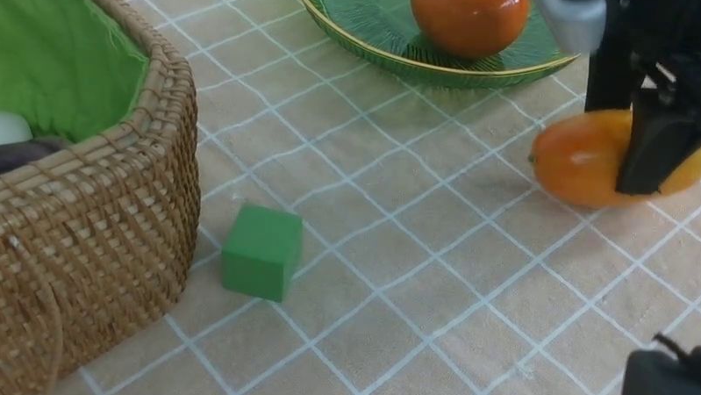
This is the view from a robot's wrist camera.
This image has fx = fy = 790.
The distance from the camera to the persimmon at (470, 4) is 562 millimetres.
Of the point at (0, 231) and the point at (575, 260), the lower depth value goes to the point at (0, 231).
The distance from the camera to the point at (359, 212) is 510 millimetres.
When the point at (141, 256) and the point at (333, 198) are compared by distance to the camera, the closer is the point at (141, 256).
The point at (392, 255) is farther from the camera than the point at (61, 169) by 165 millimetres.
